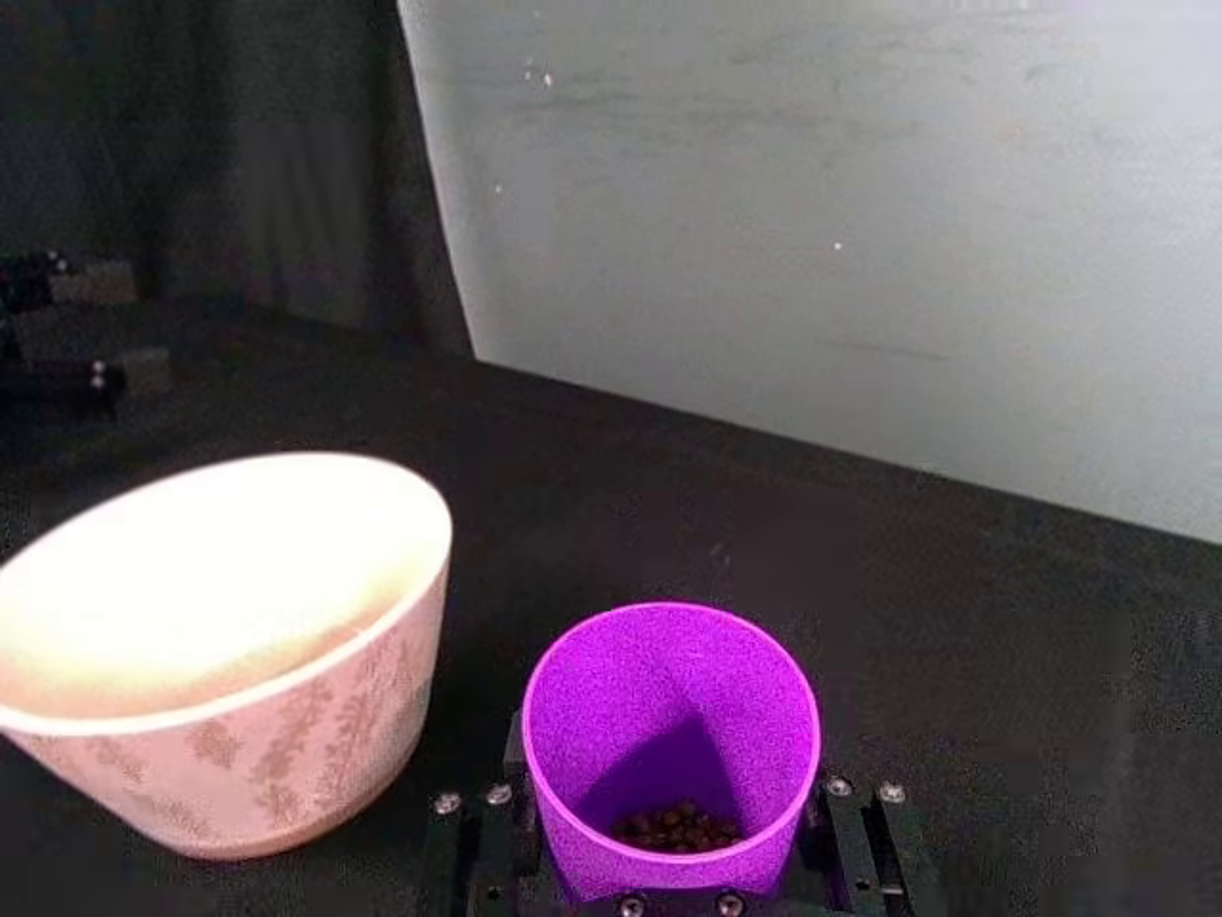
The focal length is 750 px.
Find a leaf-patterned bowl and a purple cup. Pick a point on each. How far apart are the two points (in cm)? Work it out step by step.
Leaf-patterned bowl: at (235, 774), depth ≈ 18.6 cm
Purple cup: at (659, 705), depth ≈ 16.7 cm
Gap in the image plane ≈ 10.7 cm
Depth gap = 18.6 - 16.7 = 1.9 cm
Total distance = √(gap in the image plane² + depth gap²) = √(10.7² + 1.9²) = 10.9 cm
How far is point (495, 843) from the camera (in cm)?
12.9
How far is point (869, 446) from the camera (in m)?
0.744
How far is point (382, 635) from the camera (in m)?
0.195
